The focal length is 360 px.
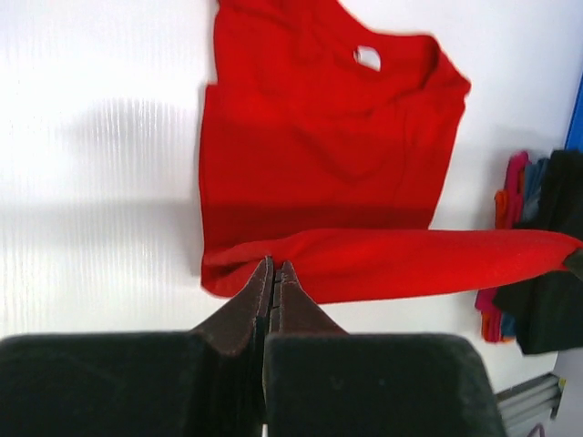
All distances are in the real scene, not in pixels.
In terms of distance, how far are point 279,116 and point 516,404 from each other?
27.18 inches

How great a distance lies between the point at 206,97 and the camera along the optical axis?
272 mm

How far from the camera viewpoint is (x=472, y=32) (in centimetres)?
38.5

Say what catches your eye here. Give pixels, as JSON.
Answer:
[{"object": "taut red band", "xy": [420, 261]}]

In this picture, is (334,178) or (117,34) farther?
(334,178)

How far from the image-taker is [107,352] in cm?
3.4

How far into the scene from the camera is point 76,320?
0.267 metres

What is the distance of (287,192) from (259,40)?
0.404 feet

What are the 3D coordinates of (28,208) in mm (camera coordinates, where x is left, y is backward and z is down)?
(172, -238, -7)

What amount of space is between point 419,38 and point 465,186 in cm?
18.5

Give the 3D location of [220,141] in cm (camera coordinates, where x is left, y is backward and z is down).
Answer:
(5.3, -28.3, -6.1)

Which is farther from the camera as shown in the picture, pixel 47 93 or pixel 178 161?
pixel 178 161

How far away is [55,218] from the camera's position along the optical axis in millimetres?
246

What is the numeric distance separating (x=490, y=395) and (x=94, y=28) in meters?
0.284

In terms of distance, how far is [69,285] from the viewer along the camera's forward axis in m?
0.260

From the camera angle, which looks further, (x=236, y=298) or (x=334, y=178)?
(x=334, y=178)

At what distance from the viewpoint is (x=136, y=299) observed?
11.18 inches

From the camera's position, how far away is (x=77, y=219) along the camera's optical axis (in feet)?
0.831
